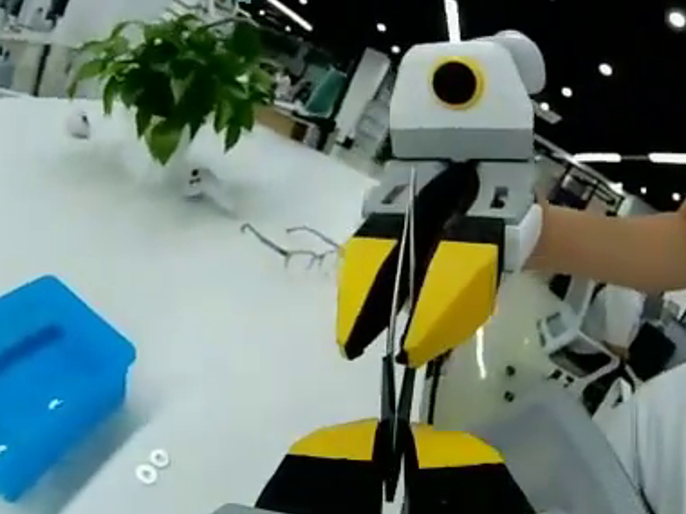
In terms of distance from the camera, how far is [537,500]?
0.23 metres

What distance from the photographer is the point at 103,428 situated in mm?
233

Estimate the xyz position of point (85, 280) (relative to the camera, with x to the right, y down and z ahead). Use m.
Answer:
(-0.291, 0.030, 0.358)

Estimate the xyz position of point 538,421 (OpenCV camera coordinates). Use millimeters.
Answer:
(166, 148, 281)

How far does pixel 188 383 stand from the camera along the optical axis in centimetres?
32.1

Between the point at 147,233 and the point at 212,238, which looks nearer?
the point at 147,233

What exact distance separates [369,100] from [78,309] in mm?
5759

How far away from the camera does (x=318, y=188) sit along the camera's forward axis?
3.716 ft

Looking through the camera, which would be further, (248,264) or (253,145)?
(253,145)

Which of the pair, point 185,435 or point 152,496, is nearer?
point 152,496

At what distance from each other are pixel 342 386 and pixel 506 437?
188 millimetres

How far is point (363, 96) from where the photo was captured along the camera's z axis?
17.861 ft

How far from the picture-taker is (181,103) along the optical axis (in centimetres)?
54.3

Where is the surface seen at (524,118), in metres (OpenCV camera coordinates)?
(0.086, -0.067, 0.160)

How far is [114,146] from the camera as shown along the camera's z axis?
2.336ft

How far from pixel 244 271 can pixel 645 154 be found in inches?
233.54

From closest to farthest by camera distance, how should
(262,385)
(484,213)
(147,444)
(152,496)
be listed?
(484,213) → (152,496) → (147,444) → (262,385)

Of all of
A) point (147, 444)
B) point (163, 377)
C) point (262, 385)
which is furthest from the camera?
point (262, 385)

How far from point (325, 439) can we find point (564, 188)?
593.1cm

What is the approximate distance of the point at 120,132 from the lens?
797 millimetres

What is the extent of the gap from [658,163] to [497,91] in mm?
6046

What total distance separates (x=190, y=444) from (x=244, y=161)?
0.91 meters

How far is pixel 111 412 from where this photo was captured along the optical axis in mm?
249
